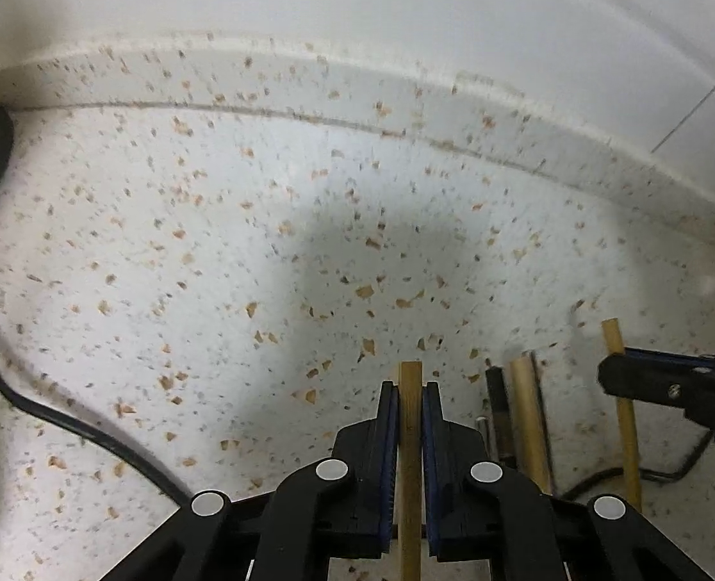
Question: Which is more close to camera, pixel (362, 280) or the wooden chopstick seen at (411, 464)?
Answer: The wooden chopstick seen at (411, 464)

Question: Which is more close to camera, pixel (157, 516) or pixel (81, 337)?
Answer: Pixel (157, 516)

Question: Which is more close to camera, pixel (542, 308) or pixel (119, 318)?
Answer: Pixel (119, 318)

